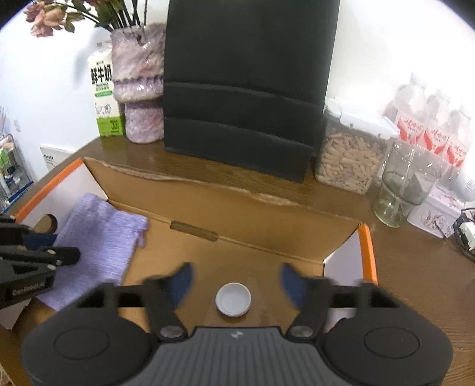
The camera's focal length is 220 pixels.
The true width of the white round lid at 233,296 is 3.1 cm.
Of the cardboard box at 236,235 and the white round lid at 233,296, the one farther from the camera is the cardboard box.
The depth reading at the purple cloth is 22.0 cm.
